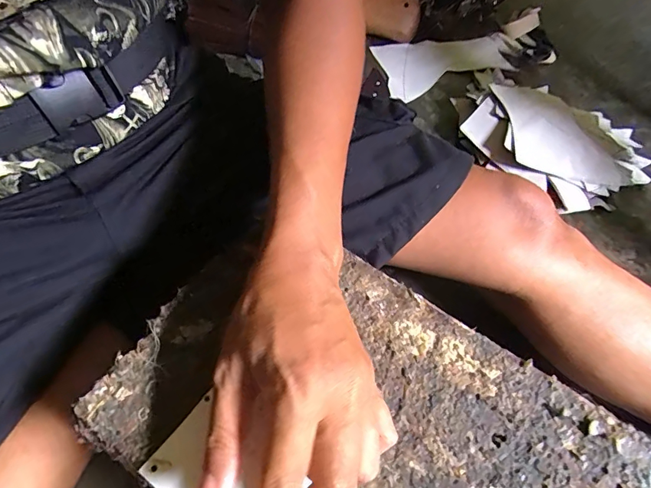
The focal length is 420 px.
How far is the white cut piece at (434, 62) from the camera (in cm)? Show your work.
Edges: (376, 61), (521, 46)
Physical span ≈ 24.7 cm
Span in the image = √((521 − 376)² + (61 − 46)²) = 146 px
Depth = focal length × physical span ÷ span in the image = 420 × 24.7 ÷ 146 = 71.1 cm
